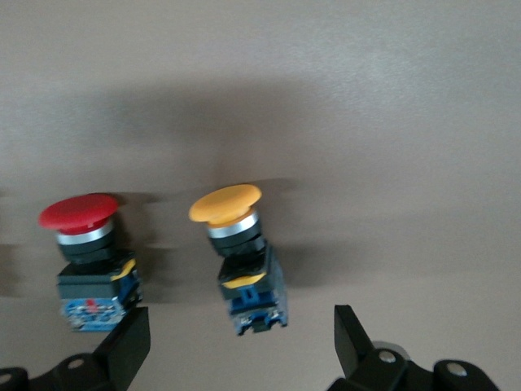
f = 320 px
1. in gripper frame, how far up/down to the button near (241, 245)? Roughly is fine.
Go 0.03 metres up.
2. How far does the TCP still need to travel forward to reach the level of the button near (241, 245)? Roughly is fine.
Around 0.01 metres forward.
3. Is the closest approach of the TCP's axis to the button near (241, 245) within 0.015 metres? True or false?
False
